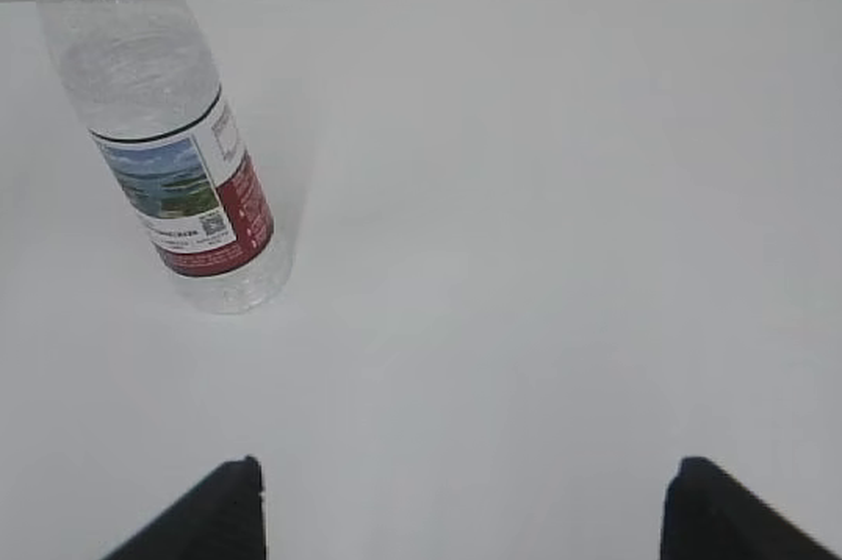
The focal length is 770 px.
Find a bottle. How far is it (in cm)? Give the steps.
Location: (133, 60)
Edges: (107, 160), (227, 104)
Apparent span = √((227 − 107)² + (160 − 104)²) = 132 px
Real span ≈ 5.8 cm
Depth = focal length × real span ÷ apparent span = 770 × 5.8 ÷ 132 = 33.8 cm
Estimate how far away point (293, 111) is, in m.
0.529
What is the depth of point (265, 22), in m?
0.597
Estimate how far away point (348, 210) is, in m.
0.468
